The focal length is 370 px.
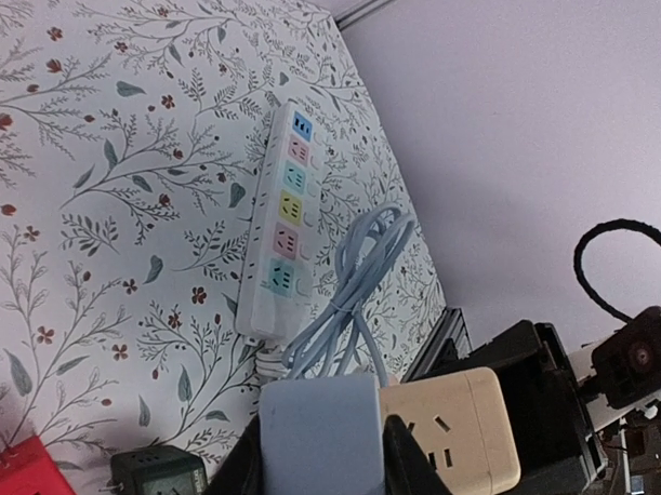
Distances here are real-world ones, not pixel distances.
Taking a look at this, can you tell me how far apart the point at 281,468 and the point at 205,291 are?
28.1 centimetres

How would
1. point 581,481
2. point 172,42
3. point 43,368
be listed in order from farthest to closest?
point 172,42
point 43,368
point 581,481

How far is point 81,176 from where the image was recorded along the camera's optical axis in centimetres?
25.3

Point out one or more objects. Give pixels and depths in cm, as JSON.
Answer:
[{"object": "light blue socket strip", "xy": [320, 443], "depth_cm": 7.2}]

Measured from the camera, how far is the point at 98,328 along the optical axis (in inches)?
9.54

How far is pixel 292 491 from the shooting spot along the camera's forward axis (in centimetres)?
6.9

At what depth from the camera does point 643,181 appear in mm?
543

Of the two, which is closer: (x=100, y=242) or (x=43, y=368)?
(x=43, y=368)

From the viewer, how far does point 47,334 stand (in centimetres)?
20.7

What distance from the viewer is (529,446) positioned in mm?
167

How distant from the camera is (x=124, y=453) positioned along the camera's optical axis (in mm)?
220

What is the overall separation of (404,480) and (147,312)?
0.273 m

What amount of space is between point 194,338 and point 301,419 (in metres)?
0.265

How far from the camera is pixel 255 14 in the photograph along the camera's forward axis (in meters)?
0.488

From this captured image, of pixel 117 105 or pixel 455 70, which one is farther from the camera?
pixel 455 70

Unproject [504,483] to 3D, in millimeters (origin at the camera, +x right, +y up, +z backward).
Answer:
(70, -95, -116)

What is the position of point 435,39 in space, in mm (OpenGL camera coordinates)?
(224, 441, -679)

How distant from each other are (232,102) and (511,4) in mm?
596
